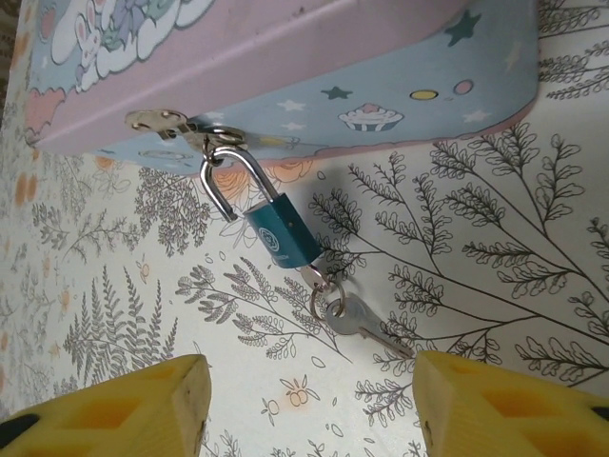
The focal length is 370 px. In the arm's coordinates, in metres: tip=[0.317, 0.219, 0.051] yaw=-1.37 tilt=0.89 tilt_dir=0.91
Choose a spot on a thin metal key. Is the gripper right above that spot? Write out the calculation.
Thin metal key: pixel (358, 319)
Where the gripper would land: (383, 352)
Error right in the image ≈ -0.008 m
Error up in the image ≈ 0.011 m
Image right, in the arm's axes = (cos(yaw), sin(yaw)) = (cos(-1.37), sin(-1.37)) = (0.199, -0.980)
Image up, in the arm's axes = (-sin(yaw), cos(yaw)) = (0.980, 0.199)
Move = error right × image right + error up × image up = -0.008 × (0.199, -0.980) + 0.011 × (0.980, 0.199) = (0.009, 0.010) m
Goal = tip + move = (0.317, 0.219) + (0.009, 0.010) = (0.326, 0.229) m
Length of the move = √(0.009² + 0.010²) = 0.013 m
Lined up (within 0.02 m)? 0.013 < 0.02, so yes
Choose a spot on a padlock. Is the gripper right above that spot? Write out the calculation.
Padlock: pixel (278, 224)
Where the gripper would land: (383, 352)
Error right in the image ≈ -0.021 m
Error up in the image ≈ 0.042 m
Image right, in the arm's axes = (cos(yaw), sin(yaw)) = (cos(-1.37), sin(-1.37)) = (0.199, -0.980)
Image up, in the arm's axes = (-sin(yaw), cos(yaw)) = (0.980, 0.199)
Move = error right × image right + error up × image up = -0.021 × (0.199, -0.980) + 0.042 × (0.980, 0.199) = (0.037, 0.029) m
Goal = tip + move = (0.317, 0.219) + (0.037, 0.029) = (0.354, 0.248) m
Length of the move = √(0.037² + 0.029²) = 0.047 m
Lined up (within 0.02 m)? 0.047 ≥ 0.02, so no
